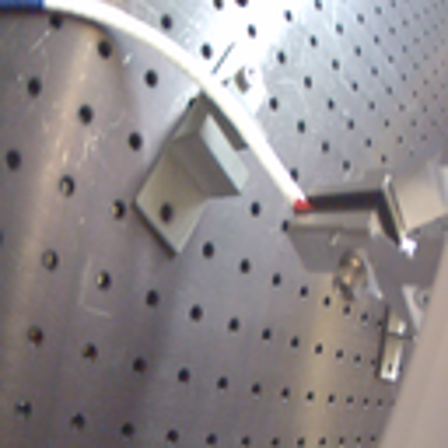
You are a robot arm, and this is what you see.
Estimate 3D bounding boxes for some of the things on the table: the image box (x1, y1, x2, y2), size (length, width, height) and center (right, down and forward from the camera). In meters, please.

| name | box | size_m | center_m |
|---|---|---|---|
| metal angle bracket | [136, 98, 248, 252] | [0.049, 0.028, 0.026] | [-0.011, -0.017, 0.157] |

